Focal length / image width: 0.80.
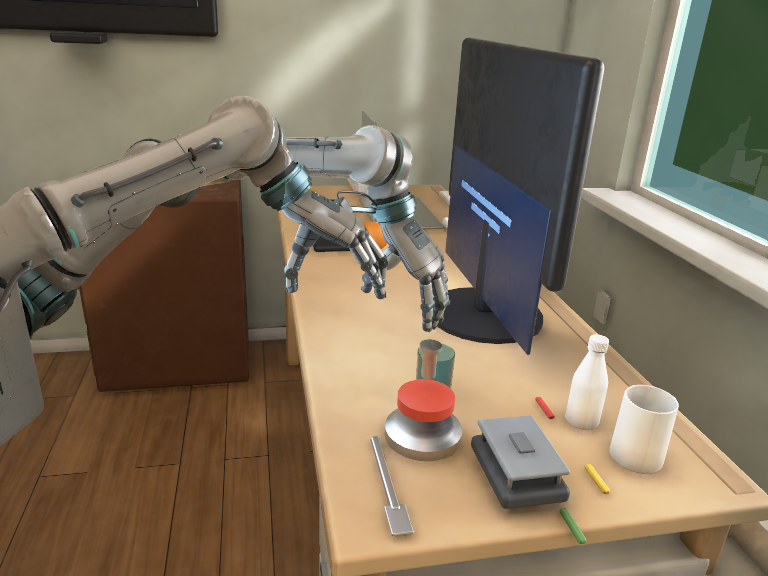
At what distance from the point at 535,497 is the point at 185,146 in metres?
0.628

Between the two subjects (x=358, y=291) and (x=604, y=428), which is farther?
(x=358, y=291)

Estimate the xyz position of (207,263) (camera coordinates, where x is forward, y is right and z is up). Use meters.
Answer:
(2.212, -0.630, 0.087)

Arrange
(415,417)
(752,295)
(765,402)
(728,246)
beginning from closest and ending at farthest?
(415,417)
(752,295)
(765,402)
(728,246)

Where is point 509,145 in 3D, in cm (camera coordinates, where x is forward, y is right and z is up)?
(118.7, 24.0, 27.3)

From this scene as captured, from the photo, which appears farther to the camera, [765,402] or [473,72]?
[765,402]

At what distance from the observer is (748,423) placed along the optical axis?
5.353 feet

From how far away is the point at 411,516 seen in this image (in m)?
0.839

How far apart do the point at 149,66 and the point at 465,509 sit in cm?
200.4

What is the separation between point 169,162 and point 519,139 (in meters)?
0.704

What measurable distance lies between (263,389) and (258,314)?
1.391ft

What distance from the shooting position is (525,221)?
3.690ft

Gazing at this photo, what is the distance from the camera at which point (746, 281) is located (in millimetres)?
1482

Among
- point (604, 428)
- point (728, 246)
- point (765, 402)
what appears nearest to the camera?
point (604, 428)

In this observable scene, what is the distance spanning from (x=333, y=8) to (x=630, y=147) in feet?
3.855

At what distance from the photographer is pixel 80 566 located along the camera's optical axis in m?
1.628

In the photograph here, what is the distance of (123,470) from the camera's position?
1.964m

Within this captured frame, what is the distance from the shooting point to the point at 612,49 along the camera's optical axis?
7.117 ft

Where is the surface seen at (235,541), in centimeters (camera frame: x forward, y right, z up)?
(172.7, -41.4, -70.7)

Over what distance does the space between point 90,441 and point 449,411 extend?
1608mm

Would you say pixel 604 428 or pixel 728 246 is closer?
pixel 604 428

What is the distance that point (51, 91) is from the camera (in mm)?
2199

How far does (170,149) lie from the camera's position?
2.134 feet
